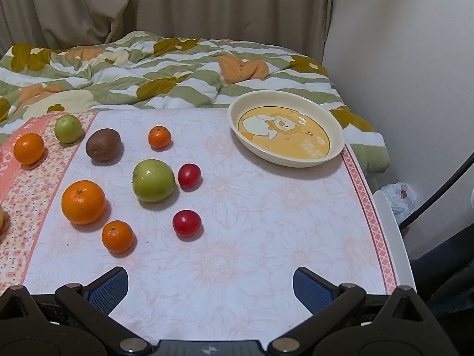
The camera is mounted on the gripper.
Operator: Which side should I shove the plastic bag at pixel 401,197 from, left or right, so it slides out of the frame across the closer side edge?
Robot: left
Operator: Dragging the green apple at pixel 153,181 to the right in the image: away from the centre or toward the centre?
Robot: toward the centre
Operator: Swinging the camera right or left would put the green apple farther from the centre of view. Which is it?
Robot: right
